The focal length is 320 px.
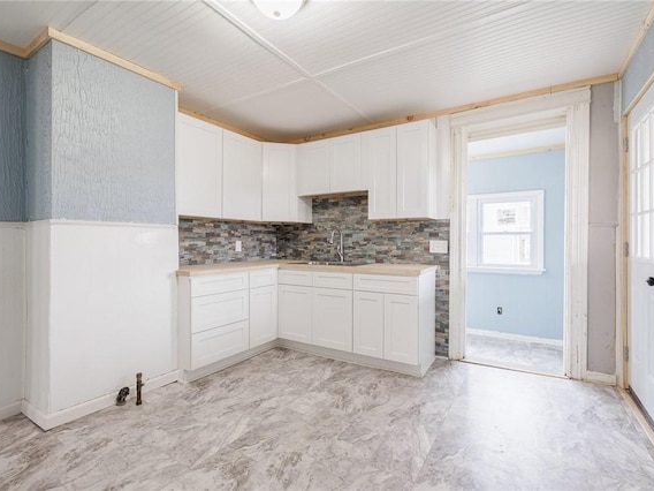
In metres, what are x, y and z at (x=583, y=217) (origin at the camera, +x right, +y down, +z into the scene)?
(2.08, -0.23, 2.59)

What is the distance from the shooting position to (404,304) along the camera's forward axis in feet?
9.00

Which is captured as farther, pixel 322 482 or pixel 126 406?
pixel 126 406

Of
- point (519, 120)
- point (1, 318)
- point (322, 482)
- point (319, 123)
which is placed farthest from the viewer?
point (319, 123)

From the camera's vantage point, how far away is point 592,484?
4.82 ft

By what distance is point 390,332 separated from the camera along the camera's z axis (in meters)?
2.80

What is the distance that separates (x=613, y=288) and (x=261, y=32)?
3.16 meters

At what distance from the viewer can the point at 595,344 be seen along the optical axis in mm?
2547

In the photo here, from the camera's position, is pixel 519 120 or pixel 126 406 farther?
pixel 519 120

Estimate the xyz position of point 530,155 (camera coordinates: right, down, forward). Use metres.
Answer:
(2.59, -1.15, 4.07)

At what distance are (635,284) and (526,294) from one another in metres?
1.82

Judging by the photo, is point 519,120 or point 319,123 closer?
point 519,120

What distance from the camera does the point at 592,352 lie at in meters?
2.56

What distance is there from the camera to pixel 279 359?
3171 millimetres

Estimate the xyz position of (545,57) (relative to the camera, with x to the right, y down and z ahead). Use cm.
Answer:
(154, -133, 226)

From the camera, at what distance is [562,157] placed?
390 centimetres

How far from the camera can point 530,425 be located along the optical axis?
6.40 feet

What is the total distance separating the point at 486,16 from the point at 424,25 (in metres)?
0.35

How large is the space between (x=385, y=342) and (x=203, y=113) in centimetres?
290

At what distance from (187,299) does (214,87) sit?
5.90 ft

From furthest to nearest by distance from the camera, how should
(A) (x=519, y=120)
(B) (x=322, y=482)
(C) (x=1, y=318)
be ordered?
(A) (x=519, y=120) > (C) (x=1, y=318) > (B) (x=322, y=482)

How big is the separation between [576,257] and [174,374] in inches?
134

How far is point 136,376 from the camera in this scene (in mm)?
2380
